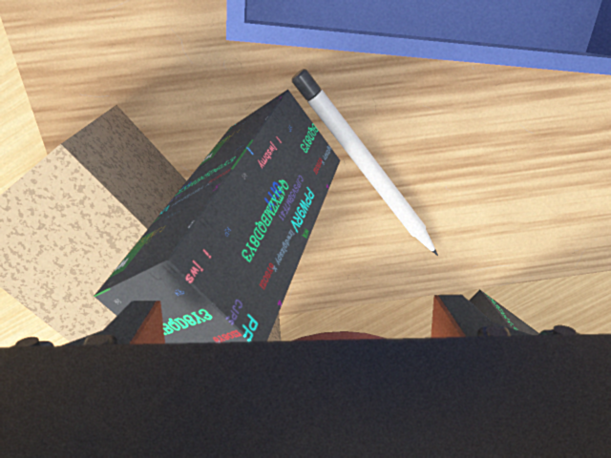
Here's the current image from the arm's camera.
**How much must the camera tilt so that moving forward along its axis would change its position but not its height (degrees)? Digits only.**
65

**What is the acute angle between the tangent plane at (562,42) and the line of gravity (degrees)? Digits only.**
90

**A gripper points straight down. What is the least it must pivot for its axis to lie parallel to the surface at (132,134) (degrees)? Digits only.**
0

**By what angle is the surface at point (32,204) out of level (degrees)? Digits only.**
0

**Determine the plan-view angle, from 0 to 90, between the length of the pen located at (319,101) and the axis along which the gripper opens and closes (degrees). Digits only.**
52

